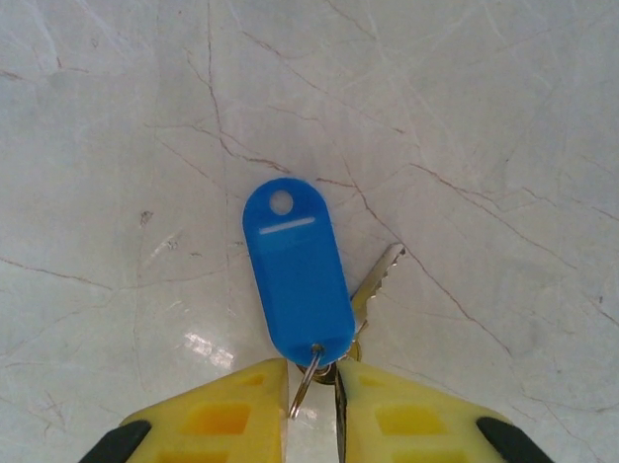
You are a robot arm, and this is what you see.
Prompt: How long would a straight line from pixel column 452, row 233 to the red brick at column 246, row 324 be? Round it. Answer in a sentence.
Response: I can't see the red brick here.

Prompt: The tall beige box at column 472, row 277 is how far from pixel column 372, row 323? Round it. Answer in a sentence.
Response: I'd need a view that shows the tall beige box, and this one doesn't.

